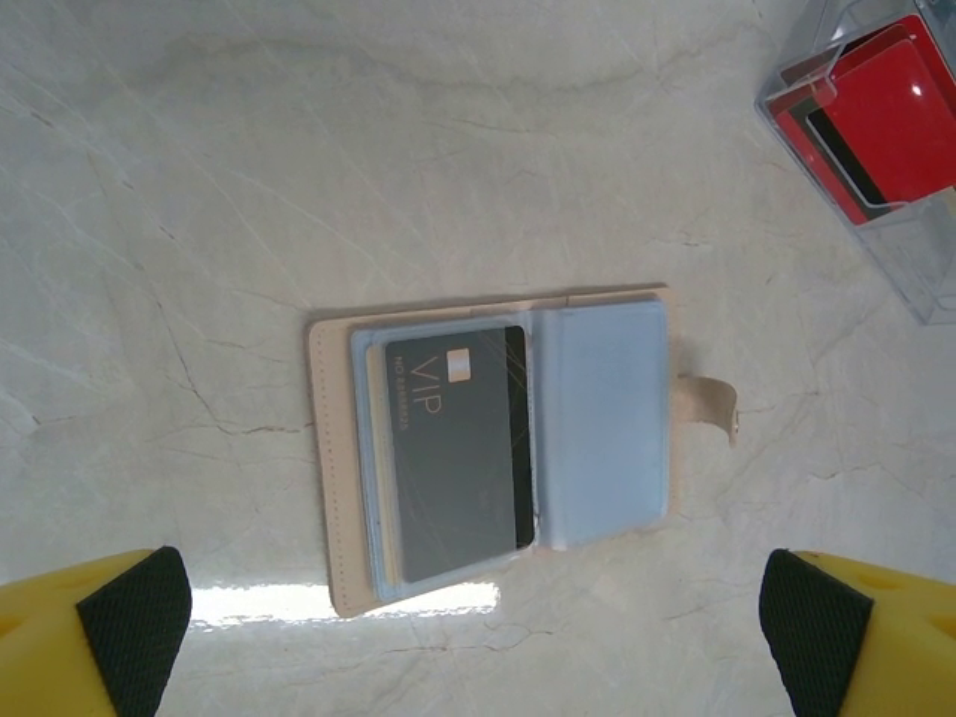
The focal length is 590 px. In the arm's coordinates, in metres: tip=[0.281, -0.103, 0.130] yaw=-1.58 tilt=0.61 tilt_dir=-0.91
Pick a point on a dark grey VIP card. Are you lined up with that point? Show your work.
Dark grey VIP card: at (459, 384)
Where the gripper would land, going straight down: (304, 440)
Gap right in the picture ≈ 0.051 m
Gap up in the picture ≈ 0.016 m
Picture right, in the arm's axes = (cos(yaw), sin(yaw)) = (cos(-1.58), sin(-1.58)) = (-0.009, -1.000)
Picture up, in the arm's axes = (-sin(yaw), cos(yaw)) = (1.000, -0.009)
Move = gap right · picture right + gap up · picture up = 0.051 · (-0.009, -1.000) + 0.016 · (1.000, -0.009) = (0.016, -0.051) m
Target = tip + move = (0.281, -0.103) + (0.016, -0.051) = (0.297, -0.154) m
Distance to move = √(0.016² + (-0.051)²) = 0.053 m
Lined up (within 0.02 m)? 0.053 ≥ 0.02, so no
